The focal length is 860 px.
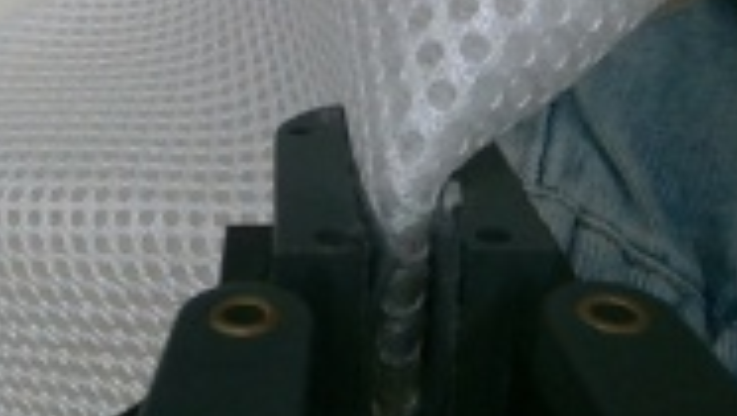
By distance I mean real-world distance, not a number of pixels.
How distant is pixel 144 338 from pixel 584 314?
85 millimetres

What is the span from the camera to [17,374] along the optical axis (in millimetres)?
154

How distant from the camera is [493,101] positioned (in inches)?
3.54

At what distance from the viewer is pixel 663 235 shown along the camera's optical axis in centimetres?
20.6

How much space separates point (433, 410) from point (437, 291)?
0.039 feet

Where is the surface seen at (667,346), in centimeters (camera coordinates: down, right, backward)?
(1.0, 2.2, -6.8)

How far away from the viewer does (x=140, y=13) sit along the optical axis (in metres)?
0.19

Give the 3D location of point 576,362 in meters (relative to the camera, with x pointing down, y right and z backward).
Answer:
(0.011, 0.015, -0.065)

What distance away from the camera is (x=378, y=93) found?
0.09 metres

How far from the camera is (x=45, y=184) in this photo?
160 mm

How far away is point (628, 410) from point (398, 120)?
4.0 centimetres

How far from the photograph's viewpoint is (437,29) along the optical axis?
0.299 feet

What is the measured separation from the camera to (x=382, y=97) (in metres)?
0.09

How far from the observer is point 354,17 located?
10.1 cm

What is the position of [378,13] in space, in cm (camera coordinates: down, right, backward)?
(-2.2, 0.1, -9.7)
